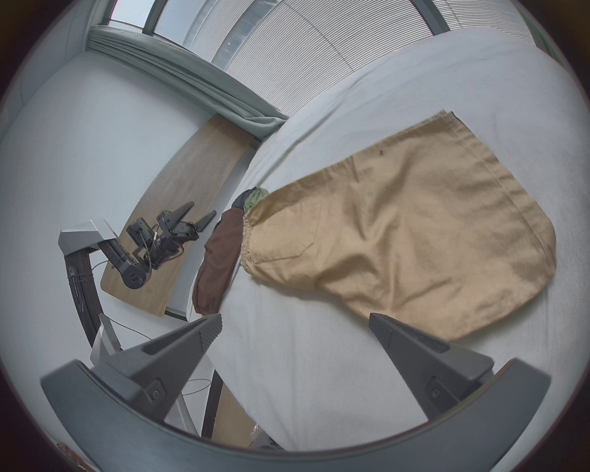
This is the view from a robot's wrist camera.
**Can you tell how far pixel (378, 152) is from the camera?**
roughly 22 centimetres

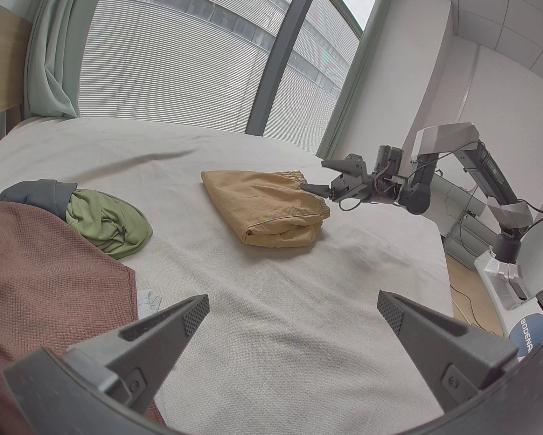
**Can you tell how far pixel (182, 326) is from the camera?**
roughly 7 centimetres

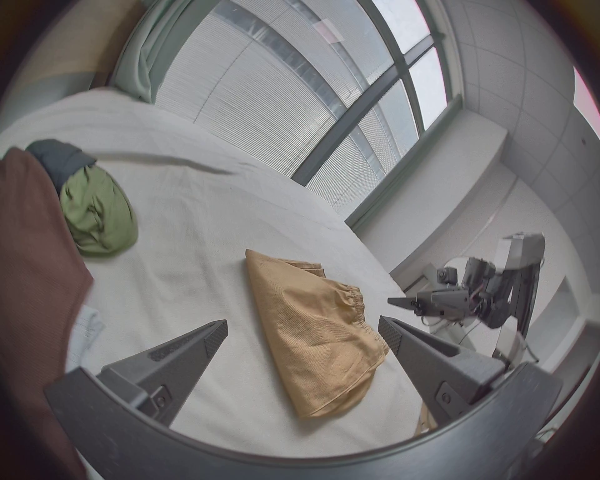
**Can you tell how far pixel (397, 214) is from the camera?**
roughly 182 centimetres

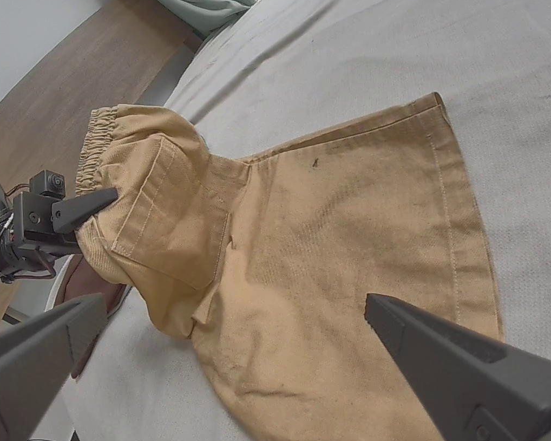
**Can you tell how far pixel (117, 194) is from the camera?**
roughly 22 centimetres

